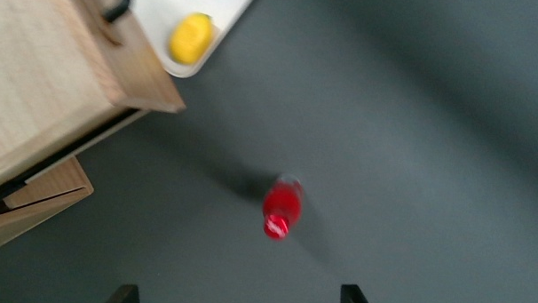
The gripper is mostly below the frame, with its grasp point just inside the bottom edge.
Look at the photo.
<question>Which is nearer the gripper, the black handle at x=114, y=12 or the yellow lemon?
1: the yellow lemon 2: the black handle</question>
<answer>2</answer>
